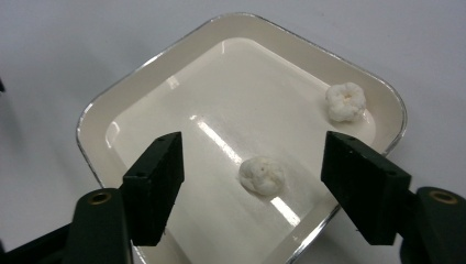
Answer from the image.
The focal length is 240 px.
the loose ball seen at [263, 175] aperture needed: 2.4 centimeters
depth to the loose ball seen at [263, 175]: 11.7 centimeters
